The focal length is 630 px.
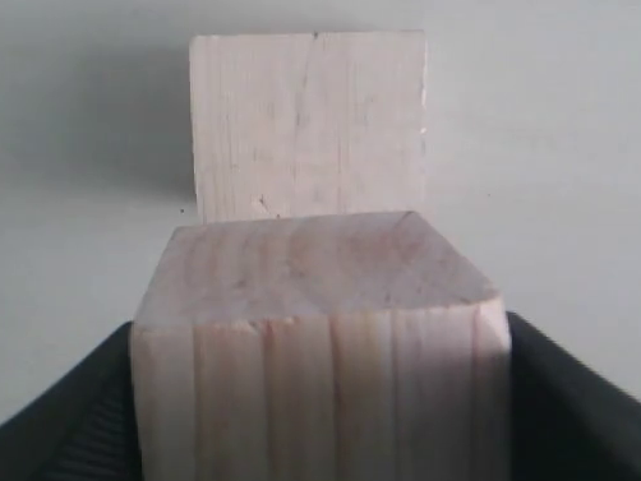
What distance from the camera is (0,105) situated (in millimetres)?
298

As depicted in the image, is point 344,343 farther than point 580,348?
No

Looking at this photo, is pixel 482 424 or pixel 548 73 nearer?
pixel 482 424

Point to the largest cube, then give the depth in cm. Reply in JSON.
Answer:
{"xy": [309, 123], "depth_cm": 20.9}

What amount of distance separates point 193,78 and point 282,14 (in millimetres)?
87

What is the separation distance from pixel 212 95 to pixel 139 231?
4.86 inches

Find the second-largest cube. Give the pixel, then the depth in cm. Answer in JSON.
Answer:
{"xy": [322, 380], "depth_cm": 9.7}

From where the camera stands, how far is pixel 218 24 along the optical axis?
0.916ft

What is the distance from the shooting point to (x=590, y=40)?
27.0 centimetres

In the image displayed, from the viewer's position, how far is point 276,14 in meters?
0.28

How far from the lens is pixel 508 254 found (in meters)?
0.30

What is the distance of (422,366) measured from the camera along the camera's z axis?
0.10 m

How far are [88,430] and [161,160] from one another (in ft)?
0.75

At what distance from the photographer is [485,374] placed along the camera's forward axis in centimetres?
10.0

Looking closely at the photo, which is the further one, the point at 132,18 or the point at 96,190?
the point at 96,190

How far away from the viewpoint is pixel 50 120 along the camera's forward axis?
0.30 metres

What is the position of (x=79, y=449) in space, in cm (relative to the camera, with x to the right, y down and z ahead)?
(-3.0, 2.6, 8.2)

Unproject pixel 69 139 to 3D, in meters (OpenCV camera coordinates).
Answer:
(-0.121, -0.049, 0.300)

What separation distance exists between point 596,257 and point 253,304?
24.2 cm
